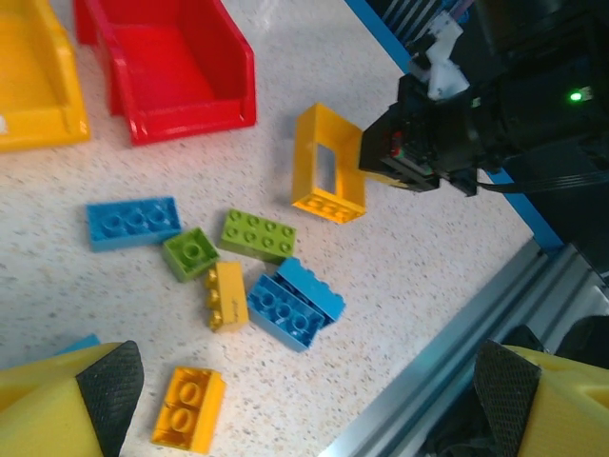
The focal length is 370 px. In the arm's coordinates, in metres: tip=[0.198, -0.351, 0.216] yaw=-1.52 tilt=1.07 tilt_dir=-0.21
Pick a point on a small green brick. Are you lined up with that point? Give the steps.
Small green brick: pixel (250, 235)
Spot straight below the gripper: (188, 412)
Offset right in the picture ≈ 0.029 m
Offset up in the picture ≈ 0.138 m
Picture right, in the arm's axes = (cos(yaw), sin(yaw)) = (cos(-1.52), sin(-1.52)) = (0.051, -0.999)
Picture up, in the arm's axes = (-sin(yaw), cos(yaw)) = (0.999, 0.051)
Move = offset right × picture right + offset up × picture up = 0.029 × (0.051, -0.999) + 0.138 × (0.999, 0.051) = (0.139, -0.022) m
Goal = tip + move = (0.198, -0.351) + (0.139, -0.022) = (0.337, -0.373) m
Length of the move = √(0.139² + (-0.022)²) = 0.141 m
Lined up (within 0.02 m)? 0.141 ≥ 0.02, so no
